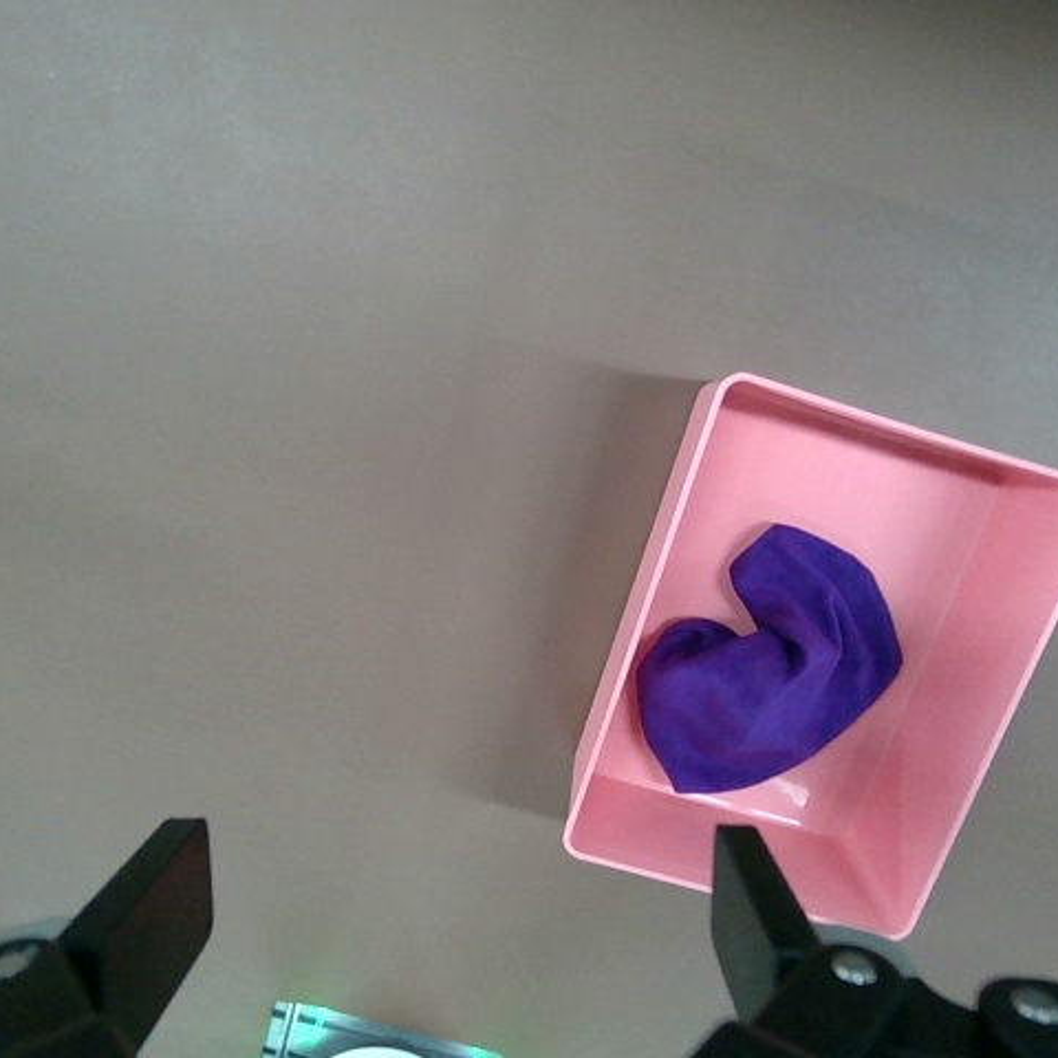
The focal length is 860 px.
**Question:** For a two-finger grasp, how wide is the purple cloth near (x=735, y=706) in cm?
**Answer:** That'd be about 12.0 cm.

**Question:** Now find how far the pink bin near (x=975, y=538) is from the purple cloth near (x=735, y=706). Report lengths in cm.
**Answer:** Estimated: 21.0 cm.

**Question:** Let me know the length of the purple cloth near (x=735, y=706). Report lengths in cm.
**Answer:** My estimate is 20.1 cm.

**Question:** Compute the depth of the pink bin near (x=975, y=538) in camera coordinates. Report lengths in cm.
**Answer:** Roughly 59.9 cm.

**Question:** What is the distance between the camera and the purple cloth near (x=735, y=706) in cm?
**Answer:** Maybe 57.8 cm.

